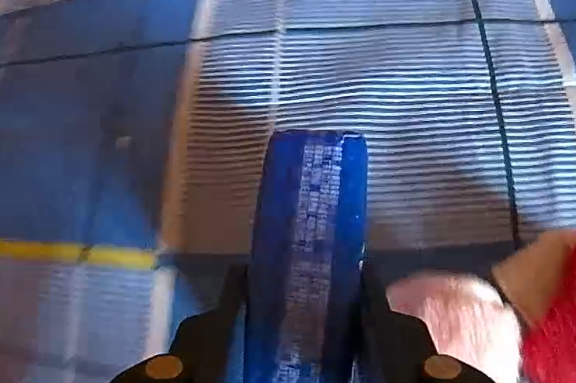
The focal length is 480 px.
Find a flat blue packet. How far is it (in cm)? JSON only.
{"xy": [304, 290], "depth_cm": 10.3}
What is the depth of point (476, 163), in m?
0.182
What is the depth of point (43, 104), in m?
0.234
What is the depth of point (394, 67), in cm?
21.0
